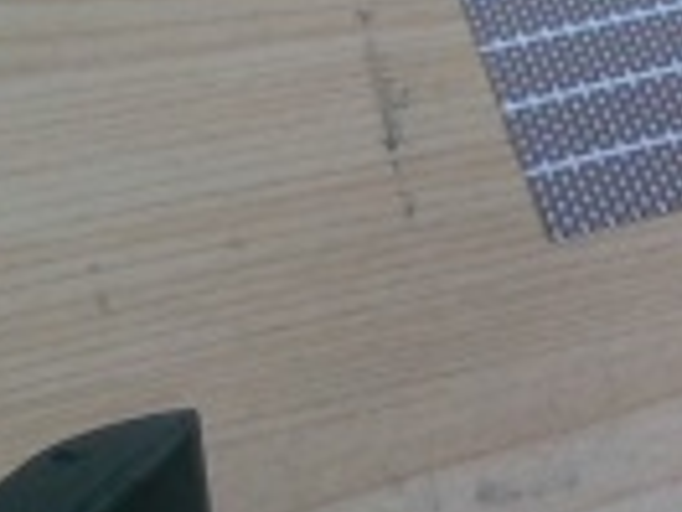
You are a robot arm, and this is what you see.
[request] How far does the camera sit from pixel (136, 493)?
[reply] about 82 mm
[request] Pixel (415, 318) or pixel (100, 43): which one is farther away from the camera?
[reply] pixel (100, 43)
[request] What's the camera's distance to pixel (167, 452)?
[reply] about 86 mm
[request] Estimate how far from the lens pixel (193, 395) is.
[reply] about 154 mm
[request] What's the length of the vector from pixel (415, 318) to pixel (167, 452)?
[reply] about 72 mm
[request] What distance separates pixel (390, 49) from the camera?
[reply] about 183 mm
